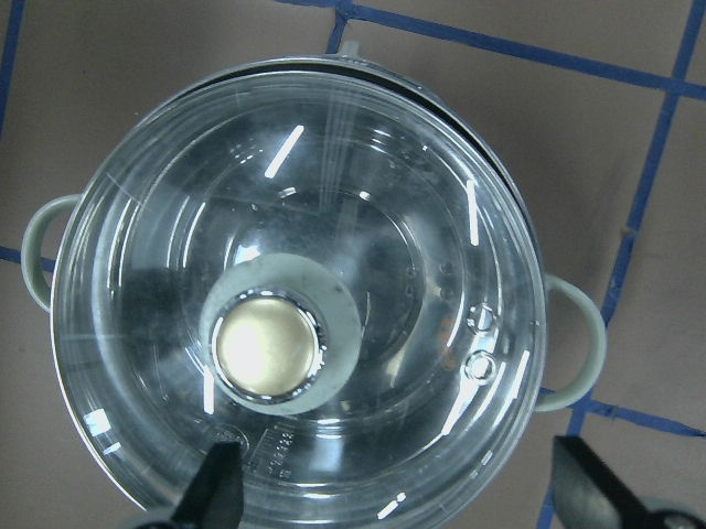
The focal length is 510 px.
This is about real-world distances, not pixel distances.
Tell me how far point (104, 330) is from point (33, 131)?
0.217m

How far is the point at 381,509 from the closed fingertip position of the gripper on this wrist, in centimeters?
12.2

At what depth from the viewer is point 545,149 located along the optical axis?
0.368 meters

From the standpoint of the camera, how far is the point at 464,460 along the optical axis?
0.258 metres

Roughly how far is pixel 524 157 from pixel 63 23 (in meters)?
0.357

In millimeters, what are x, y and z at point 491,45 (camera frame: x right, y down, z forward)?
(97, -156, 365)

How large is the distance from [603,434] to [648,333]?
8.3cm

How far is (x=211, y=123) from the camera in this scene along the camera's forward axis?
0.262 meters

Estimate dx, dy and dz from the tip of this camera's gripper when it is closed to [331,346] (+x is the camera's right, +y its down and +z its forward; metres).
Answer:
(-0.021, -0.024, 0.049)

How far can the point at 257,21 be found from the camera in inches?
14.73

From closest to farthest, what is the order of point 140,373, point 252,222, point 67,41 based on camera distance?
point 140,373 → point 252,222 → point 67,41

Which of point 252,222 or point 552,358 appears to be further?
point 552,358

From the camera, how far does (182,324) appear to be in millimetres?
299

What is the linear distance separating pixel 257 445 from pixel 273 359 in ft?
0.389

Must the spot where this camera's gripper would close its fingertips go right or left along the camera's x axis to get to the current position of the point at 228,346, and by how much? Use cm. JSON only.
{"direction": "left", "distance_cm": 6.0}

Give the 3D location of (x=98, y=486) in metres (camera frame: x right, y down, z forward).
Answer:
(-0.209, 0.181, 0.416)

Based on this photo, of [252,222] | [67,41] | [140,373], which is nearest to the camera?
[140,373]

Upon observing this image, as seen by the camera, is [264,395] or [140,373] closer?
[264,395]

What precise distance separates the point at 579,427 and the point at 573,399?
148 mm

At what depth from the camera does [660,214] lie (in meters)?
0.367

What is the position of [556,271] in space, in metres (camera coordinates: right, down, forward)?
(0.147, 0.005, 0.376)

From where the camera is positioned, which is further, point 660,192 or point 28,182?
point 28,182

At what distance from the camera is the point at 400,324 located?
311 mm

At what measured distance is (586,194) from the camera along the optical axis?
369 millimetres

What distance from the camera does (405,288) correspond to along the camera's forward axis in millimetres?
309

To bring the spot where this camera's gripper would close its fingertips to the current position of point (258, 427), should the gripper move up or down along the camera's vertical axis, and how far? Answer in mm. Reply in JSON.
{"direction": "down", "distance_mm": 36}

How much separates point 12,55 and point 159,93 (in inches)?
4.71
